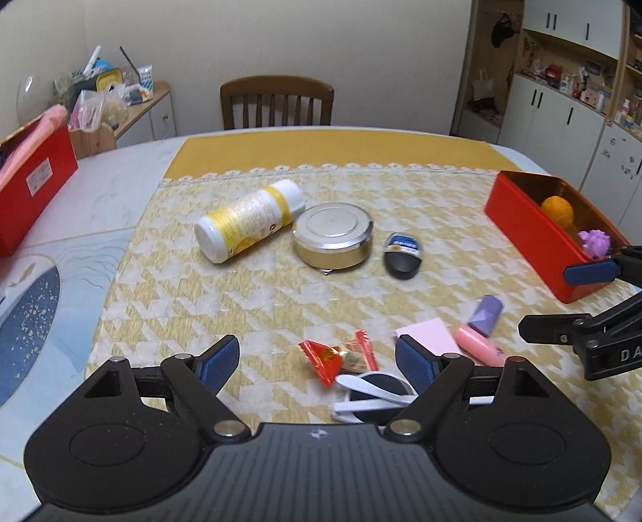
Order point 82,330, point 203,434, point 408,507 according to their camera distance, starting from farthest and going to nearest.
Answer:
1. point 82,330
2. point 203,434
3. point 408,507

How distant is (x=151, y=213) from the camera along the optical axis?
33.1cm

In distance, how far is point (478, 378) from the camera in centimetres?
8.5

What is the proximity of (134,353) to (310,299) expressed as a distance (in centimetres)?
15.1

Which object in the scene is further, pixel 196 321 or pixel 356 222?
pixel 356 222

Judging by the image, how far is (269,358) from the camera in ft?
0.68

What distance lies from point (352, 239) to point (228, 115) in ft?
3.46

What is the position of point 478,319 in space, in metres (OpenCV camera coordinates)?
(0.133, 0.043, 0.223)

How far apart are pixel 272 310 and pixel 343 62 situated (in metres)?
1.17

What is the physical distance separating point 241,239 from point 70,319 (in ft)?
0.63

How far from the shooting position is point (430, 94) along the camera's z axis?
115.8 centimetres

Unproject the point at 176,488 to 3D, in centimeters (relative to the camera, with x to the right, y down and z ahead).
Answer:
(-2.6, 4.0, 3.9)

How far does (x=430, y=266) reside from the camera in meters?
0.28

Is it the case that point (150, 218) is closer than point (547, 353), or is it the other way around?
point (547, 353)

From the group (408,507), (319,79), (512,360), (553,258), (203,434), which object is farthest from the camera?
(319,79)

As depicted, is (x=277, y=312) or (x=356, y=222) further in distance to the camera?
(x=356, y=222)

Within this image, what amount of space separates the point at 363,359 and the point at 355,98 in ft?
4.00

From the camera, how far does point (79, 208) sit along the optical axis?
348 millimetres

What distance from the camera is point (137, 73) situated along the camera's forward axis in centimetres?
73.3

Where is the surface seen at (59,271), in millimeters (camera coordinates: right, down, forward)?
(-304, 4, 255)

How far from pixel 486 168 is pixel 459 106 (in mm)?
2826

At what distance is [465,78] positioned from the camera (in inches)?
92.47

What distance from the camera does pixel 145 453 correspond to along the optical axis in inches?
1.79
